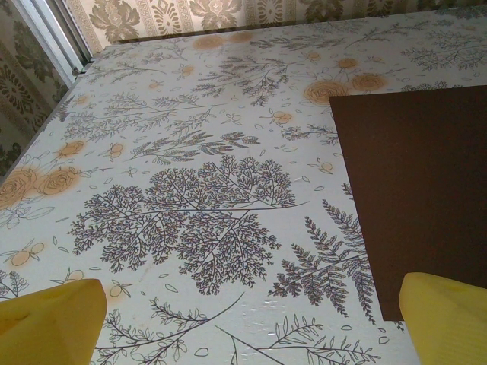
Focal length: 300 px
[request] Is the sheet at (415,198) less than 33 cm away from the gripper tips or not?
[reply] yes
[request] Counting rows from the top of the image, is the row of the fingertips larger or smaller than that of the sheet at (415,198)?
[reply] larger
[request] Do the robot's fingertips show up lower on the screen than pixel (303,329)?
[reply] no
